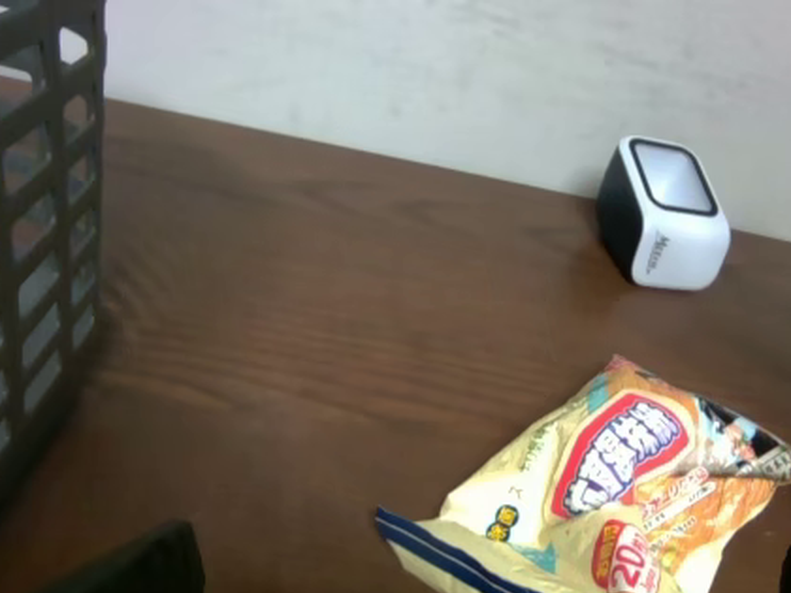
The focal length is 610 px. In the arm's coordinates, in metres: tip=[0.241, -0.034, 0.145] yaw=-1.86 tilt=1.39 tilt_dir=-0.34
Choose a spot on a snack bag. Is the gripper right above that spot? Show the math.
Snack bag: at (573, 543)
Going straight down, the gripper lands: below the image
Error right in the image ≈ 0.071 m
Error up in the image ≈ 0.096 m
Image right, in the arm's axes = (cos(yaw), sin(yaw)) = (cos(-1.86), sin(-1.86)) = (-0.285, -0.958)
Image up, in the arm's axes = (-sin(yaw), cos(yaw)) = (0.958, -0.285)
Move = error right × image right + error up × image up = 0.071 × (-0.285, -0.958) + 0.096 × (0.958, -0.285) = (0.072, -0.095) m
New position = tip + move = (0.241, -0.034) + (0.072, -0.095) = (0.313, -0.129) m
Distance to move = √(0.072² + (-0.095)²) = 0.119 m
Lined up (within 0.02 m)? 0.119 ≥ 0.02, so no
